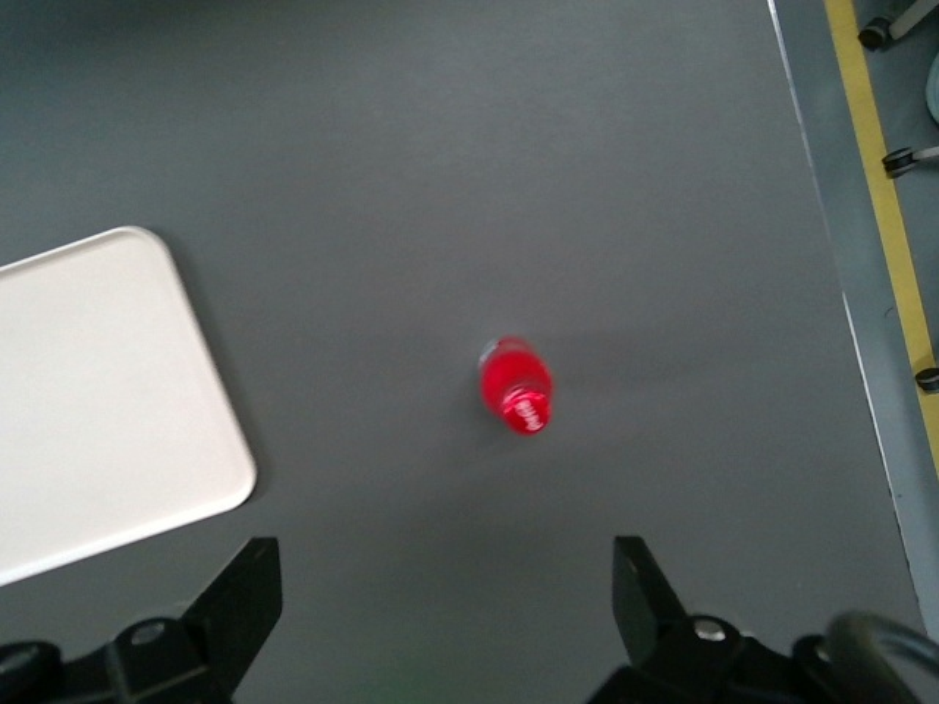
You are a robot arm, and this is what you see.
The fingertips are 36 centimeters off the tabletop.
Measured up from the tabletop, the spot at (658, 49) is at 0 centimeters.
